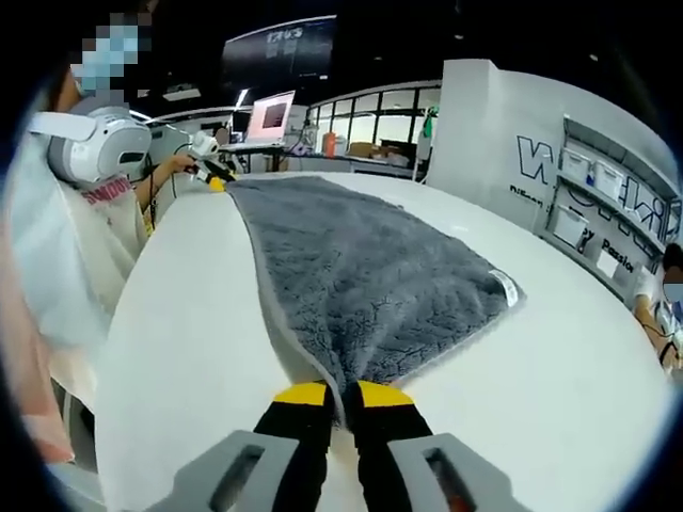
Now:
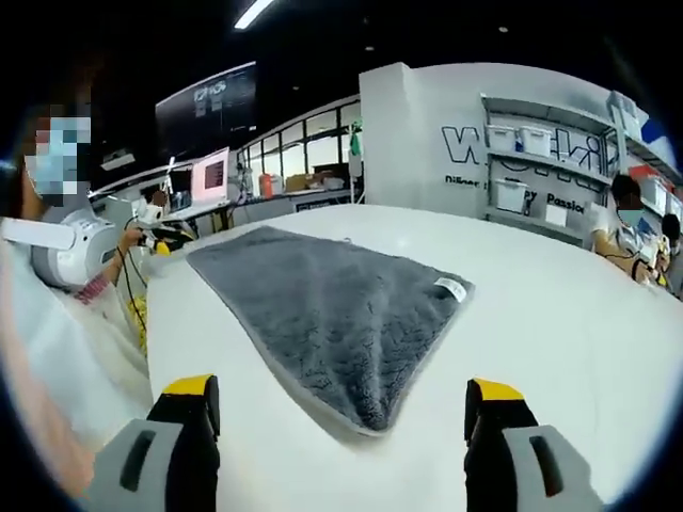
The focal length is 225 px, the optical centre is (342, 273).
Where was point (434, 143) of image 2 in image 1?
[507, 149]
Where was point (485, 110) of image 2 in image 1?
[564, 132]
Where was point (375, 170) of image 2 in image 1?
[442, 159]
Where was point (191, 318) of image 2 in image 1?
[201, 237]
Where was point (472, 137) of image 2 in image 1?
[546, 155]
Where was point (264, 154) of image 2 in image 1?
[334, 116]
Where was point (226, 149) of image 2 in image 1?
[292, 93]
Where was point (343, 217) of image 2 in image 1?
[400, 188]
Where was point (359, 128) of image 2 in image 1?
[434, 114]
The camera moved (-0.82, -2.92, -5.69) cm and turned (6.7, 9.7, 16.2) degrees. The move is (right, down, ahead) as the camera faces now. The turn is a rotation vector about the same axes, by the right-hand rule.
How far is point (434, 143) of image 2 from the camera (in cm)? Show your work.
Same point in image 1: (507, 149)
Lens distortion: too large to triangulate
Depth by eye ≈ 232.3 cm
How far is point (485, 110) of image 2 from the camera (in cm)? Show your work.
Same point in image 1: (564, 132)
Lens distortion: too large to triangulate
Depth by eye ≈ 168.2 cm
